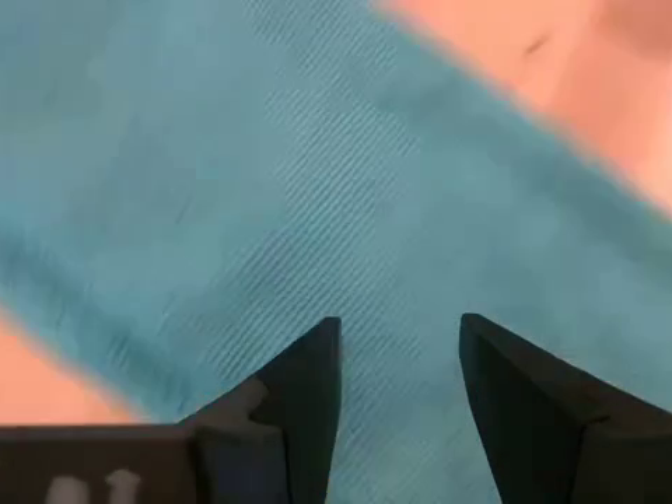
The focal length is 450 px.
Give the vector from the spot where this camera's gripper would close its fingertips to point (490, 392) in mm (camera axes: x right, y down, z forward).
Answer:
(14, 7, -24)

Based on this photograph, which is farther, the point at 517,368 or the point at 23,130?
the point at 23,130

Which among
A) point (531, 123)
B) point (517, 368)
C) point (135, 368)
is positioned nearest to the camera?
point (517, 368)

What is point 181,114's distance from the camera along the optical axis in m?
0.154

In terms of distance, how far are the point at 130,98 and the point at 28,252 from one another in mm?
58

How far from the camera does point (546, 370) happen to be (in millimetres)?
73

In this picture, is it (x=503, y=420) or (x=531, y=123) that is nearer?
(x=503, y=420)

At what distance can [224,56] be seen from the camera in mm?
161

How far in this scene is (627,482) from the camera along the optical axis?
0.048 m

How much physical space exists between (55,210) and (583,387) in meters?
0.148

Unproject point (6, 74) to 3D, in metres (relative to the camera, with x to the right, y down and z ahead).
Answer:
(-0.107, -0.057, 0.151)

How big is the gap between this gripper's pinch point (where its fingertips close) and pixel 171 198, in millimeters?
86

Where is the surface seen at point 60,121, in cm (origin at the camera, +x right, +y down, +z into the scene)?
(-8.9, -4.2, 14.9)

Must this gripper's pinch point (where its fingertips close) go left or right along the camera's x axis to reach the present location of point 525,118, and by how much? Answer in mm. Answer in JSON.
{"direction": "right", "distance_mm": 60}

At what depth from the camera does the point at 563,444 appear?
0.198 ft

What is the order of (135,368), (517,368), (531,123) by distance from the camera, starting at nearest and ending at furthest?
(517,368) → (135,368) → (531,123)

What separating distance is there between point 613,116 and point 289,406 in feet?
0.623

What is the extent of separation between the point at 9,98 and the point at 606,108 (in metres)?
0.222

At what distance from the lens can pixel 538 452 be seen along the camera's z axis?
6.8cm

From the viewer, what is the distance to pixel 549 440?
0.064 m

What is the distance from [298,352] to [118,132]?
109 mm

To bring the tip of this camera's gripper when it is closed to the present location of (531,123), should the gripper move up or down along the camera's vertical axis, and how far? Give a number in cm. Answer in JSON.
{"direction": "up", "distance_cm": 7.1}

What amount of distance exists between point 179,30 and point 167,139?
0.042 metres

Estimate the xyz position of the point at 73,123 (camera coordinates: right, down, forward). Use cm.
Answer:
(-8.5, -4.1, 15.0)

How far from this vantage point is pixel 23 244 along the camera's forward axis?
5.40 inches

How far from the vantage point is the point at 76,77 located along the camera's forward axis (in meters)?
0.153
